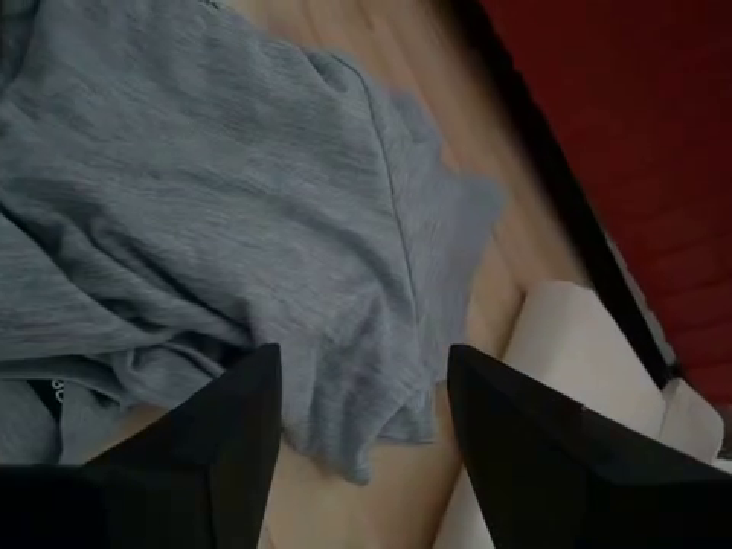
Checking the surface at column 290, row 452 against the surface at column 627, row 52, the one with less depth is the surface at column 290, row 452.
Checking the surface at column 702, row 200 against the surface at column 26, row 194, the one with less depth is the surface at column 26, row 194.
Checking the surface at column 569, row 388 against the surface at column 287, row 95, the one with less depth is the surface at column 287, row 95.
As far as I can tell, the surface at column 693, row 148 is 37 cm from the camera.
